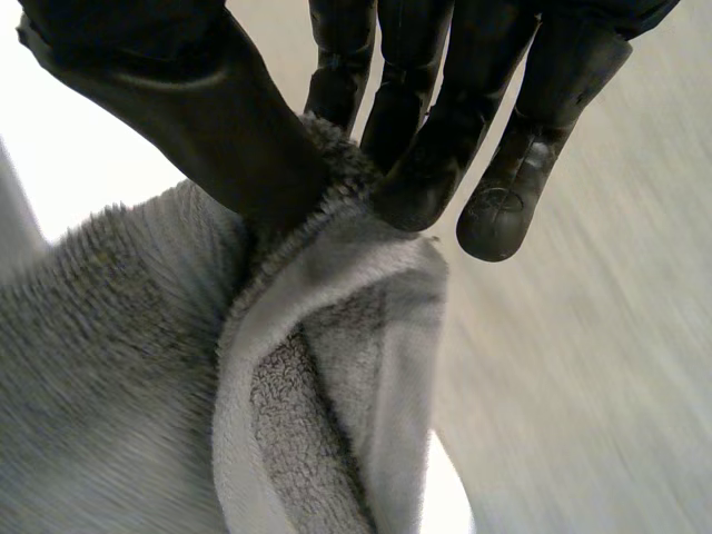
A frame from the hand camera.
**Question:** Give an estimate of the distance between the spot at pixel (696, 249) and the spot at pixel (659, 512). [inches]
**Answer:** ~12.9 in

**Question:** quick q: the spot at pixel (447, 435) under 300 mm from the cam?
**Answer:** nope

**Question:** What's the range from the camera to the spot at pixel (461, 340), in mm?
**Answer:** I'd say 608 mm.

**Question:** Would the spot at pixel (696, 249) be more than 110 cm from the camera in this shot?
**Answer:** nope

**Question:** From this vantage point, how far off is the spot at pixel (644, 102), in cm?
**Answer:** It's roughly 48.9 cm from the lens.

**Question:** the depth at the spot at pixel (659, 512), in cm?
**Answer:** It's about 53.8 cm away.

